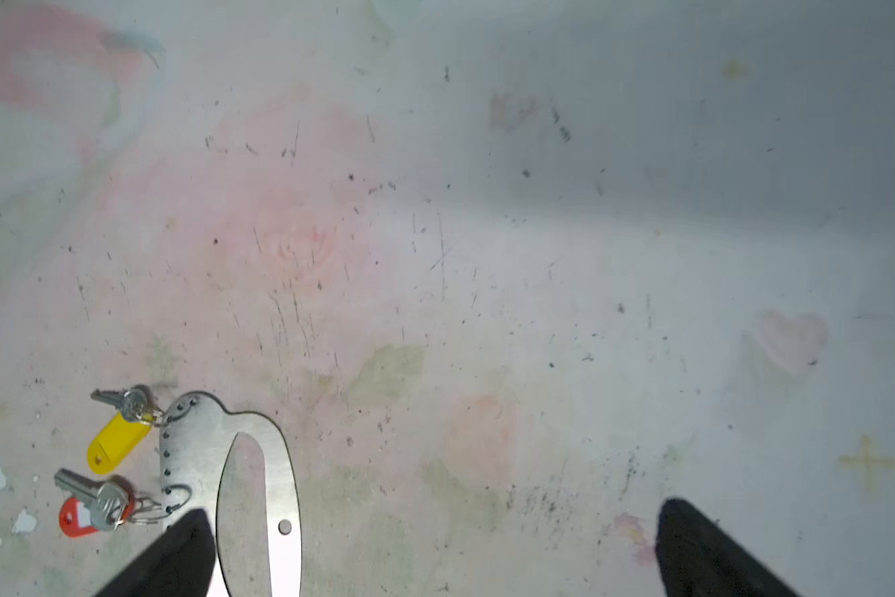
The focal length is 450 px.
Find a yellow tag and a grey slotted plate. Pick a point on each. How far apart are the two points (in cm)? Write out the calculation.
Yellow tag: at (120, 435), depth ≈ 28.1 cm
Grey slotted plate: at (197, 438), depth ≈ 27.6 cm
Difference across the image ≈ 5.0 cm
Depth difference = 28.1 - 27.6 = 0.5 cm
Straight-line distance = sqrt(difference across the image^2 + depth difference^2) = sqrt(5.0^2 + 0.5^2) = 5.0 cm
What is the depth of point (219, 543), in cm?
26.7
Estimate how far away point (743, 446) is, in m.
0.24
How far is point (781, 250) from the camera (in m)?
0.25
